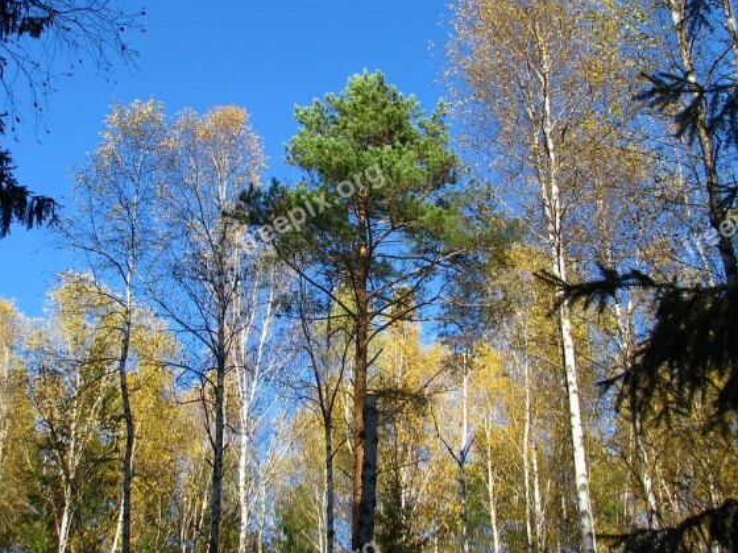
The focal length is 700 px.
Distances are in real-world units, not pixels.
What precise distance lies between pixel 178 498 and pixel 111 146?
427 inches

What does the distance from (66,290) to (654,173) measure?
409 inches

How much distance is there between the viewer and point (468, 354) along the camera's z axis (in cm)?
1253

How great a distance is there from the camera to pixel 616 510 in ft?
78.5

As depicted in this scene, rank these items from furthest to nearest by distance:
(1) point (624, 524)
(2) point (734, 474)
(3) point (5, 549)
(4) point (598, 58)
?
(3) point (5, 549) > (1) point (624, 524) > (2) point (734, 474) > (4) point (598, 58)

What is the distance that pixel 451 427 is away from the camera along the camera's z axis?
20.9m

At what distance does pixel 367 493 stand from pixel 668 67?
251 inches

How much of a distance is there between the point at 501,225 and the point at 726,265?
15.6 ft

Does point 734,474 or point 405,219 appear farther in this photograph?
point 734,474

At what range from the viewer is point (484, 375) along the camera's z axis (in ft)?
67.2

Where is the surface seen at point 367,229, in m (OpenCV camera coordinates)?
(-0.04, -0.79, 11.74)

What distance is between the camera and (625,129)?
399 inches

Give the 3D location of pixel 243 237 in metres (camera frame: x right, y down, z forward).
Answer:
(-2.21, -0.68, 12.17)

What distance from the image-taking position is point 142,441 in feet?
58.8

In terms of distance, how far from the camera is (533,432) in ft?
64.9

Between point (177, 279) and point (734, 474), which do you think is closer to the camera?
point (177, 279)

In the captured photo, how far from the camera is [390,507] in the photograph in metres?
15.9

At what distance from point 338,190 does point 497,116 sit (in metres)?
2.98

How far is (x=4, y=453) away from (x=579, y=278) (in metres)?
15.0

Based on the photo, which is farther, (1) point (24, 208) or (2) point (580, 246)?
(2) point (580, 246)

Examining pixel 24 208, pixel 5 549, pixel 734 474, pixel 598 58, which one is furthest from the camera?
pixel 5 549

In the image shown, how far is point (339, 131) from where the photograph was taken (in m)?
12.1

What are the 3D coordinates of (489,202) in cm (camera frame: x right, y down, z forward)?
(199, -124, 1169)
